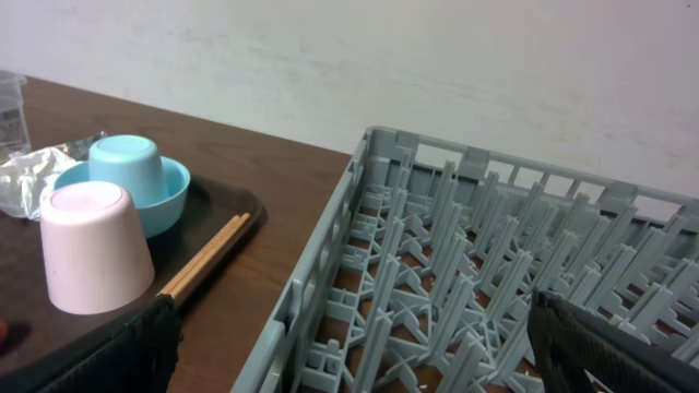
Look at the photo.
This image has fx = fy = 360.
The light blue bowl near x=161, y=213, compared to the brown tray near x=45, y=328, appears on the right side in the image.
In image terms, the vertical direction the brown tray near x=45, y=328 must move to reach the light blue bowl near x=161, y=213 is up.
